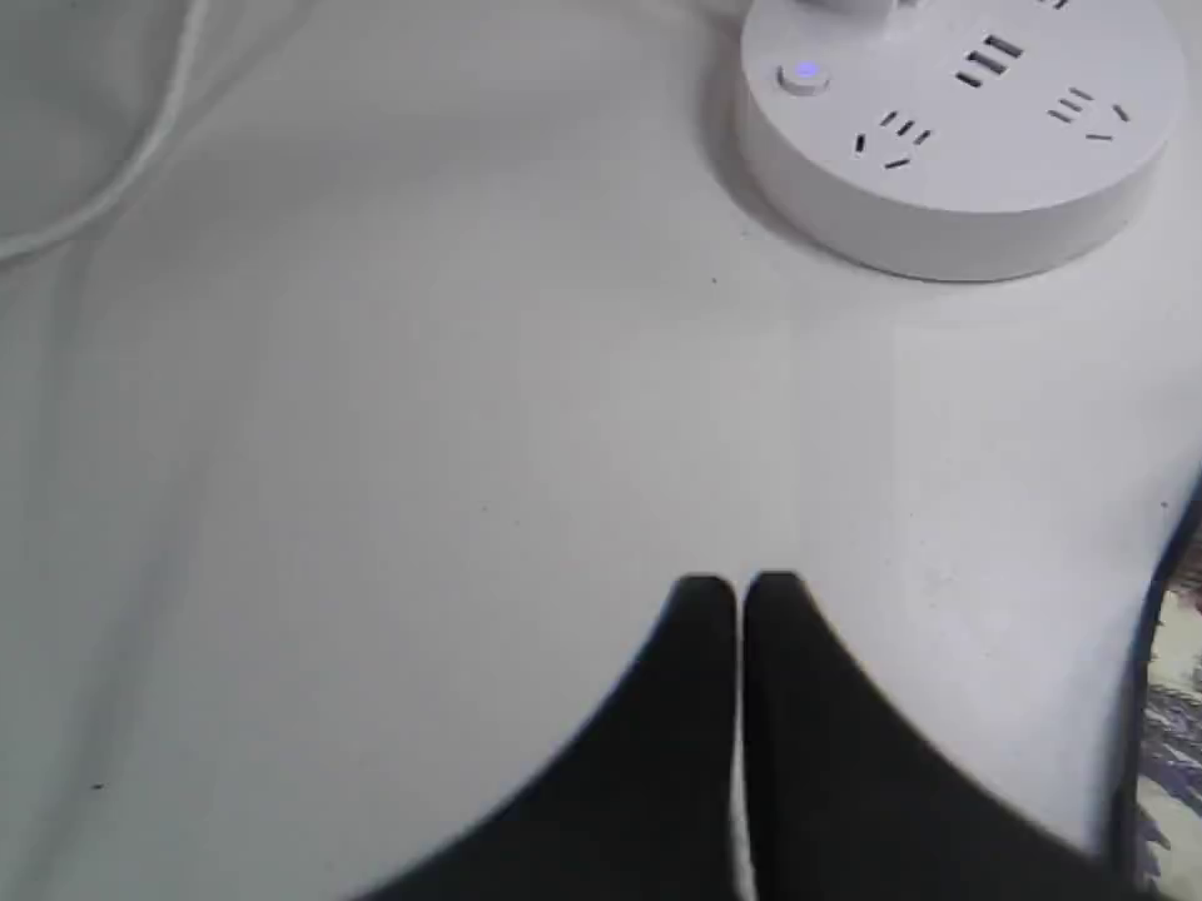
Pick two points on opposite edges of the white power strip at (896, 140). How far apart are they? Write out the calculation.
Physical size ≈ 13.6 cm
Opposite edges: (740, 140), (1167, 140)
Size in the image = 1167 − 740 = 427 px
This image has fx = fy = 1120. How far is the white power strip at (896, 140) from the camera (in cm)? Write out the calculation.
Distance = focal length × physical size / size in the image = 1120 × 13.6 / 427 = 35.7 cm
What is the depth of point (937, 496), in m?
0.317
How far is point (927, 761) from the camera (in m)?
0.080
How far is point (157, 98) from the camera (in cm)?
41.2
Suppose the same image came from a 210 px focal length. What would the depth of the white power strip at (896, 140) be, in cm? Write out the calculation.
Distance = focal length × physical size / size in the image = 210 × 13.6 / 427 = 6.7 cm
